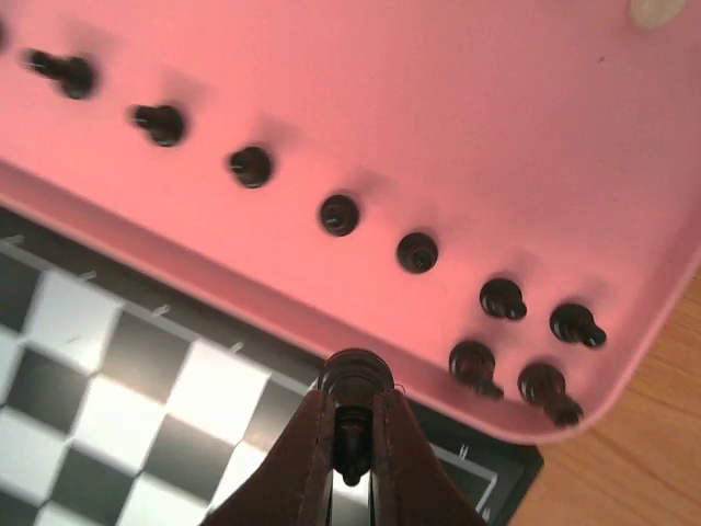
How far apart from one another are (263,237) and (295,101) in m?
0.053

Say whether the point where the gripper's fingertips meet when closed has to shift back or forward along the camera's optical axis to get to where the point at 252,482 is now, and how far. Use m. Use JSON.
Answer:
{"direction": "back", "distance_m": 0.039}

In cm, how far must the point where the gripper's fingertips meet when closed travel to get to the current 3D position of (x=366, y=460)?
1.1

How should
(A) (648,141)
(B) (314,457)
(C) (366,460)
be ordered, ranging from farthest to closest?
(A) (648,141)
(C) (366,460)
(B) (314,457)

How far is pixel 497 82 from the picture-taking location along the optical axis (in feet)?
0.513

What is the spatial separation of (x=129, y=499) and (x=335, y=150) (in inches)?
6.48

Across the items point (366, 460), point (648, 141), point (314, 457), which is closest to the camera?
point (314, 457)

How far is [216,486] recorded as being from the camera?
0.172 metres

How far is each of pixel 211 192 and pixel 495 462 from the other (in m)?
0.152

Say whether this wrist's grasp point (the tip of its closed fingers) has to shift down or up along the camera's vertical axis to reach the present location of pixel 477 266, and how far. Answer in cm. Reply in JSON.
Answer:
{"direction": "up", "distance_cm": 3.2}

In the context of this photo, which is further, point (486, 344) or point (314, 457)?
point (486, 344)

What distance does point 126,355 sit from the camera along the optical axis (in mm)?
166

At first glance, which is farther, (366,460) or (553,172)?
(553,172)

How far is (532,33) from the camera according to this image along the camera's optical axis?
0.153 m

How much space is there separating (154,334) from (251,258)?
0.154ft

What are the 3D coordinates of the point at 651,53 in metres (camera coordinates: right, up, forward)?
(0.107, 0.075, 0.152)

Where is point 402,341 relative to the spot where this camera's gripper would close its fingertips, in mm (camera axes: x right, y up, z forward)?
(20, 2, 77)

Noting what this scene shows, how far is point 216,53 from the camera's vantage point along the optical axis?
6.34 inches

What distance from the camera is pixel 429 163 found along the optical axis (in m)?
0.162

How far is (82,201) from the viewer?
172 millimetres

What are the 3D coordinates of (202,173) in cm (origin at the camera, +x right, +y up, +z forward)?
(-5.8, 3.5, 16.8)

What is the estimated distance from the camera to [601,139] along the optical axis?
15.7 cm

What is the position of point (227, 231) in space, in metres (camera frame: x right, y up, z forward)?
(-0.049, 0.012, 0.170)

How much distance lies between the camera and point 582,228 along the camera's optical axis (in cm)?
16.1

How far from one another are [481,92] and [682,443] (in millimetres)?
163

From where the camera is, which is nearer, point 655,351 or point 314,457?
point 314,457

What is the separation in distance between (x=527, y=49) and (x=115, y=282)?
17.6cm
